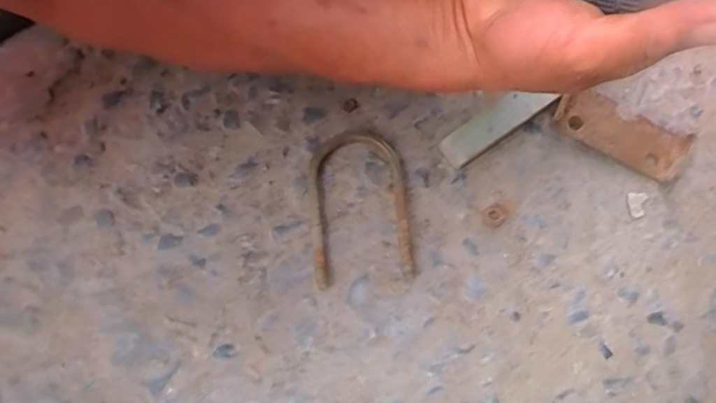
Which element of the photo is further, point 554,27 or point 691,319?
point 691,319

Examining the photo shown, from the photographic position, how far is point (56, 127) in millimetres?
444

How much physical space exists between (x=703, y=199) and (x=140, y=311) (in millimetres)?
454

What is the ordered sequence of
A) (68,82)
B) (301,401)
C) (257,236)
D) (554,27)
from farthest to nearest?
(68,82), (257,236), (301,401), (554,27)

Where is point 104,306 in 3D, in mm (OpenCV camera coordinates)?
(-197, 82, 393)

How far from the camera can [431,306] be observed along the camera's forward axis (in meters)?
0.387

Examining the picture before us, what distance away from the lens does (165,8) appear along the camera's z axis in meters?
0.271

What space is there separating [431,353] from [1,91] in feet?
1.453

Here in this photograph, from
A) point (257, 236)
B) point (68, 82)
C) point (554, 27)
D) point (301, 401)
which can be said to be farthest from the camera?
point (68, 82)

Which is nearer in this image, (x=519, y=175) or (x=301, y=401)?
(x=301, y=401)

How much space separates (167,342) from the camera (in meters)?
0.382

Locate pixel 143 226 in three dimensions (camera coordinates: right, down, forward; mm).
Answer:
(-175, 20, 413)

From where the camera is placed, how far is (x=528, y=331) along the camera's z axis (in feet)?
1.243

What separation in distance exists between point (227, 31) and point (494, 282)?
0.262 metres

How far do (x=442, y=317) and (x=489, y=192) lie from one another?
0.109m

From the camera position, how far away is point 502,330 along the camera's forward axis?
379mm

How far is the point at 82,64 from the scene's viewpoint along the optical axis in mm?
459

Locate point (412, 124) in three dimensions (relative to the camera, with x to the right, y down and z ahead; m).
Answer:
(0.047, -0.066, 0.435)

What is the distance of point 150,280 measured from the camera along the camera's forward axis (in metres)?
0.397

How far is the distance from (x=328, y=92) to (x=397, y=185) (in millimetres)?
110

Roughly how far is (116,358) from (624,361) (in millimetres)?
378

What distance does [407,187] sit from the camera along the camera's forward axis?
1.368 feet
